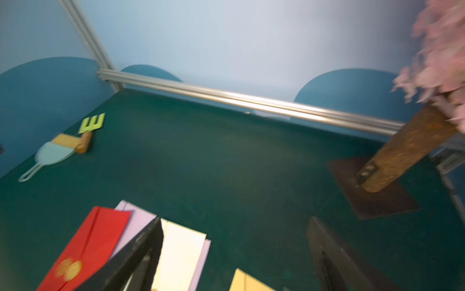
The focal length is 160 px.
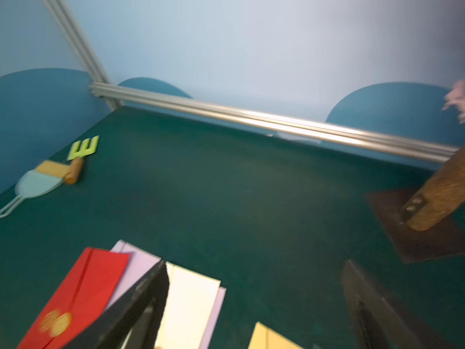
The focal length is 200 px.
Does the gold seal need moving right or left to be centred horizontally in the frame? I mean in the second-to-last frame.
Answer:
right
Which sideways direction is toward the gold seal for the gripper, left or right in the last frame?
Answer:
left
